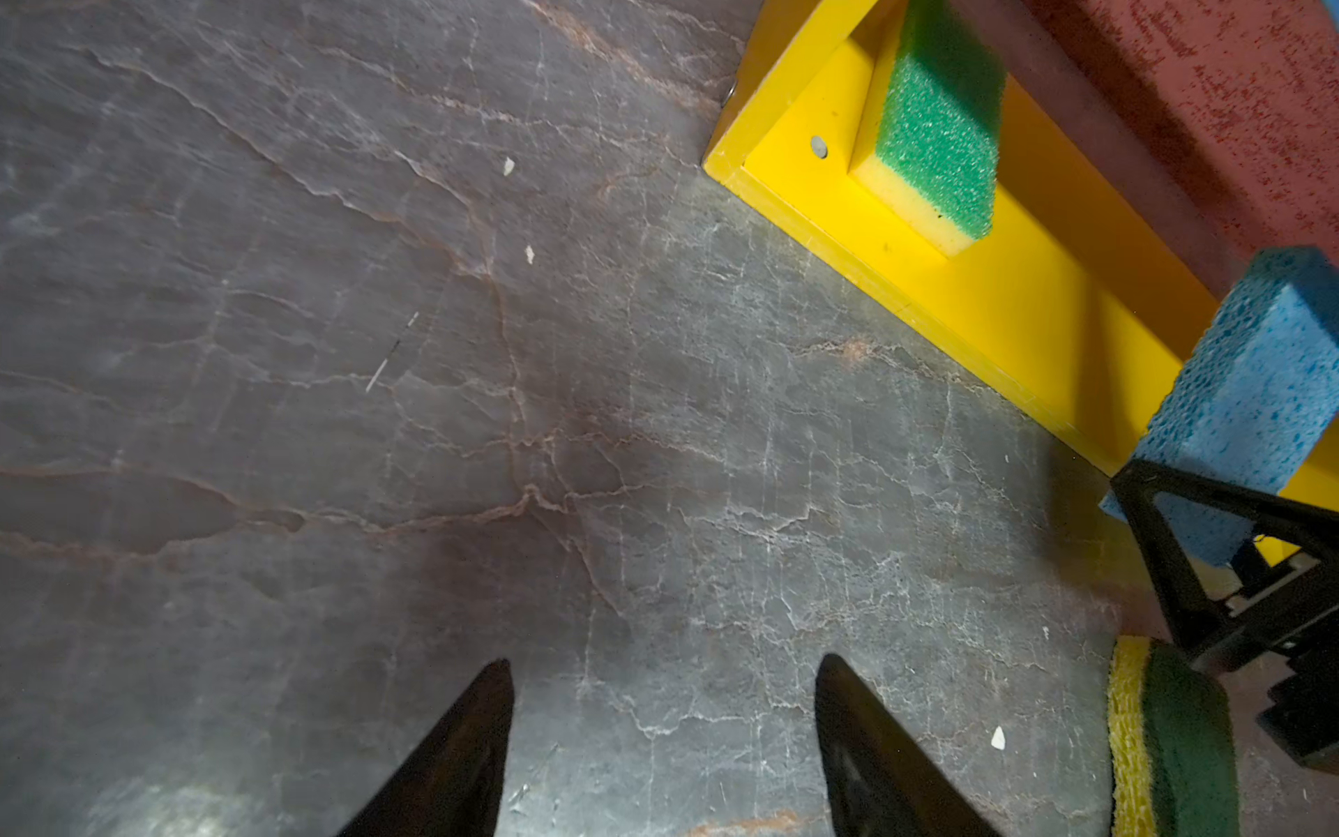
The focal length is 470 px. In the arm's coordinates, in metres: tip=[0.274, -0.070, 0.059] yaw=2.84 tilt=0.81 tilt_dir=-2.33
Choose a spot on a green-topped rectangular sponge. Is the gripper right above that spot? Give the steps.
Green-topped rectangular sponge: at (927, 141)
Going straight down, the gripper lands at: (586, 640)
Gap right in the image ≈ 0.135 m
Gap up in the image ≈ 0.185 m
Image right, in the arm's axes = (cos(yaw), sin(yaw)) = (cos(2.84), sin(2.84)) = (-0.955, 0.297)
Image up, in the arm's axes = (-sin(yaw), cos(yaw)) = (-0.297, -0.955)
Move = gap right * image right + gap up * image up = 0.135 * (-0.955, 0.297) + 0.185 * (-0.297, -0.955) = (-0.184, -0.137) m
Goal = tip + move = (0.274, -0.070) + (-0.184, -0.137) = (0.090, -0.207) m
Distance to move = sqrt((-0.184)^2 + (-0.137)^2) = 0.229 m
Lined up (within 0.02 m)? 0.229 >= 0.02, so no
